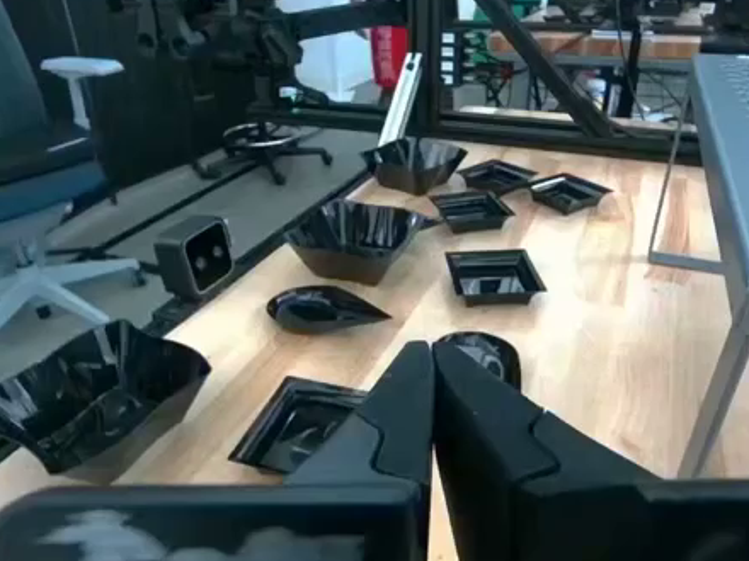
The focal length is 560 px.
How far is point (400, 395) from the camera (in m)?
0.081
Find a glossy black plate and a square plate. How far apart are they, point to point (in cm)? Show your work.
Glossy black plate: at (564, 189), depth ≈ 54.4 cm
Square plate: at (496, 277), depth ≈ 40.0 cm
Gap in the image plane ≈ 12.9 cm
Depth gap = 54.4 − 40.0 = 14.4 cm
Straight-line distance = √(gap in the image plane² + depth gap²) = √(12.9² + 14.4²) = 19.3 cm
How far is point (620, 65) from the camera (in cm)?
149.2
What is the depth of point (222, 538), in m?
0.034
